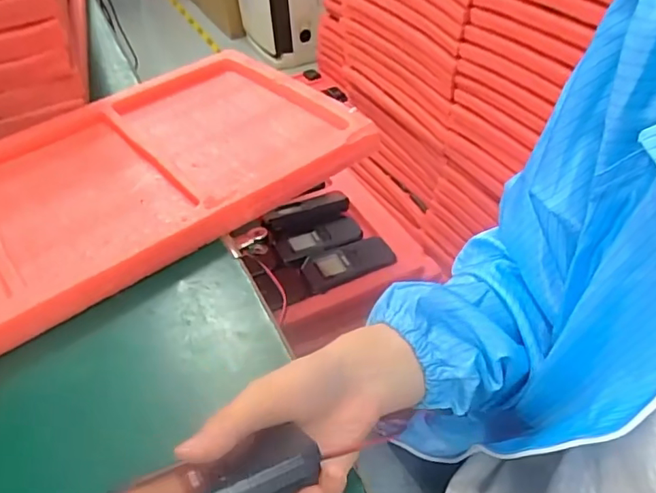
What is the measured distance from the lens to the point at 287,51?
2.33 metres

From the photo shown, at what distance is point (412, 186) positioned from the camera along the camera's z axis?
1464 mm

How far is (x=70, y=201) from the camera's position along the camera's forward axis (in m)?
0.54

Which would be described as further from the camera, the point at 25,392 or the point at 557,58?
the point at 557,58

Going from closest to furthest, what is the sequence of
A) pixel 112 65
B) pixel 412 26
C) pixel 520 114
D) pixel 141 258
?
pixel 141 258 < pixel 112 65 < pixel 520 114 < pixel 412 26

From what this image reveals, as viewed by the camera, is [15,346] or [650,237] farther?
[15,346]

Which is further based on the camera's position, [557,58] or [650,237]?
[557,58]

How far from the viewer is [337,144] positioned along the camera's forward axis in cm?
56.2

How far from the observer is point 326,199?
0.71m

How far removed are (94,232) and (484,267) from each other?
35.7 cm

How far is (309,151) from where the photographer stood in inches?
22.24

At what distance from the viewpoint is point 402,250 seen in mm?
1485

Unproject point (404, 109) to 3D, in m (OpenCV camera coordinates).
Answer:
(0.186, -0.334, 1.419)

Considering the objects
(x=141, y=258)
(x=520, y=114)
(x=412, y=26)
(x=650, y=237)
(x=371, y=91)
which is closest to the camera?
(x=650, y=237)

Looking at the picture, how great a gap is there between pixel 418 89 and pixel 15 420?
116.8 centimetres

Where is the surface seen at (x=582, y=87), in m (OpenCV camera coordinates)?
(0.123, -0.075, 0.284)

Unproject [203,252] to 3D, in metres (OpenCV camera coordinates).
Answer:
(-0.119, 0.008, 0.497)

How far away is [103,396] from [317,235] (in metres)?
0.36

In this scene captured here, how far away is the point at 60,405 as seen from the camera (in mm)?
372

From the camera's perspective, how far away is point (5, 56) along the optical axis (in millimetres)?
615

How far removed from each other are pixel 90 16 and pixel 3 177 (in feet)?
1.70

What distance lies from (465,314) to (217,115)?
42.3cm

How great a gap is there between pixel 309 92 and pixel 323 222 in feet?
0.54
